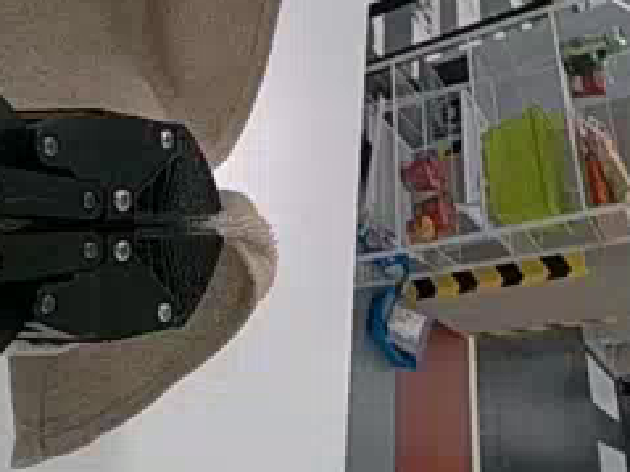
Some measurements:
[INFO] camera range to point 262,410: 0.46 m.
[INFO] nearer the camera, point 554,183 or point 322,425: Point 322,425.
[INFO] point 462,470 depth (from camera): 2.74 m.
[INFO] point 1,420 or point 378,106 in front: Point 1,420.
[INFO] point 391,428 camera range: 2.25 m.
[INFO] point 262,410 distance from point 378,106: 1.84 m.
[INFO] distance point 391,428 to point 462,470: 0.76 m.
